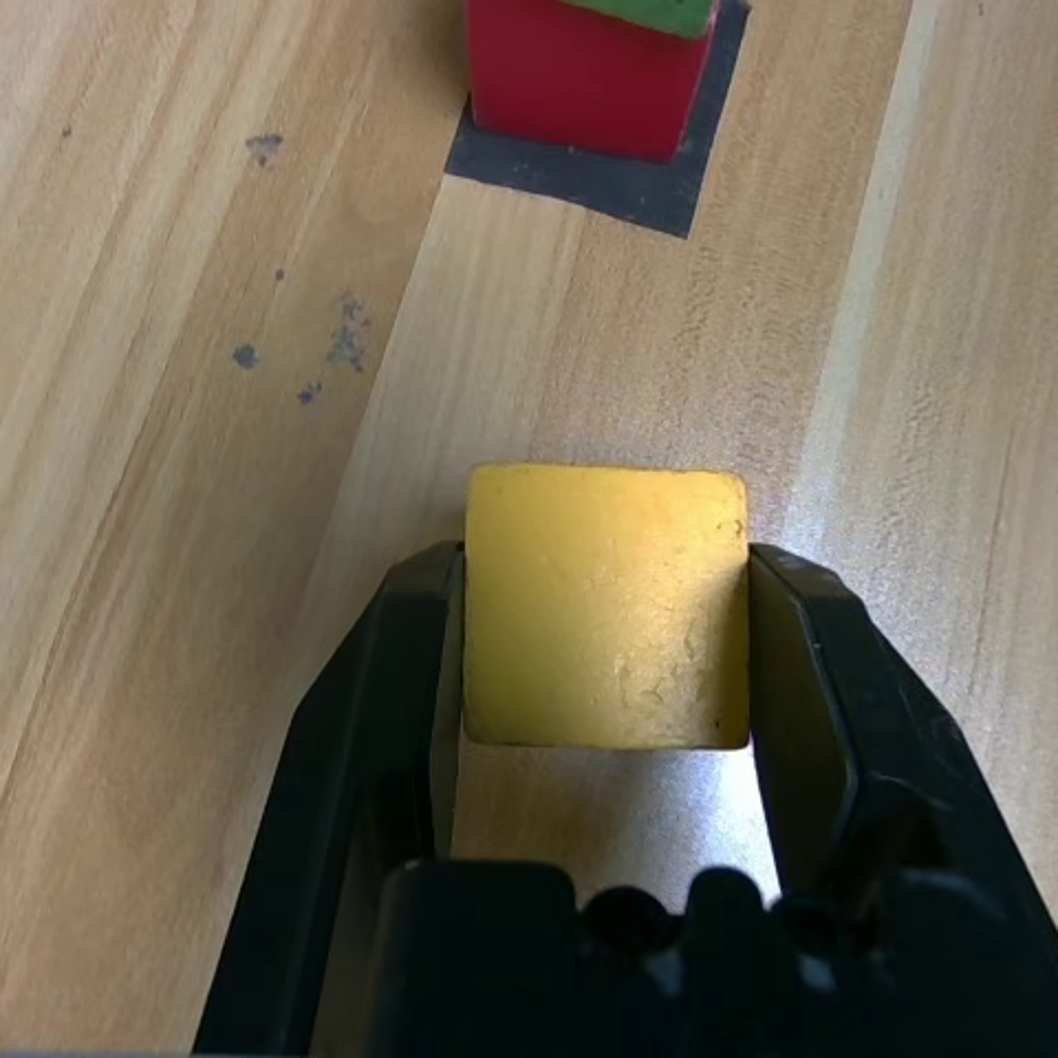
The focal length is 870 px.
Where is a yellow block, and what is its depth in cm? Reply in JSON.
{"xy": [607, 574], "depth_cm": 11.6}
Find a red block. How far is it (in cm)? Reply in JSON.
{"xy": [558, 71], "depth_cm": 14.9}
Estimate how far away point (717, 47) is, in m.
0.17
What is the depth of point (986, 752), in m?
0.15
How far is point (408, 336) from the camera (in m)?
0.16
